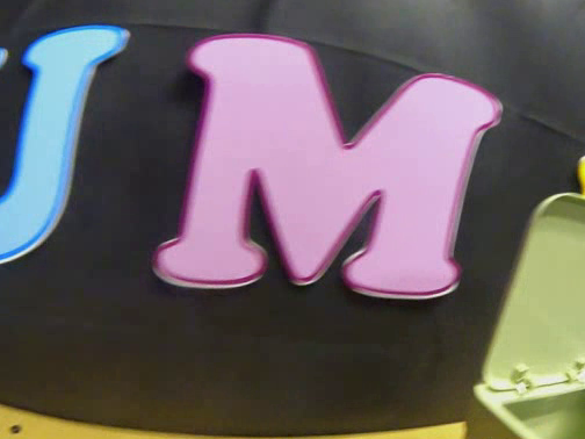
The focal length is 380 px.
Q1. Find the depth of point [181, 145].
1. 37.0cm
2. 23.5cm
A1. 1.

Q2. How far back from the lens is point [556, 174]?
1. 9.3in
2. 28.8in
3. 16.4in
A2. 3.

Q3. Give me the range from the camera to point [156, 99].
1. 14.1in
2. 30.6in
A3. 1.

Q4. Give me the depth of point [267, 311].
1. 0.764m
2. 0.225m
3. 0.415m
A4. 3.

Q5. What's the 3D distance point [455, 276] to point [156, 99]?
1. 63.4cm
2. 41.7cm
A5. 2.

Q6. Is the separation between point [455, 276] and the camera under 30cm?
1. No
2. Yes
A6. 1.

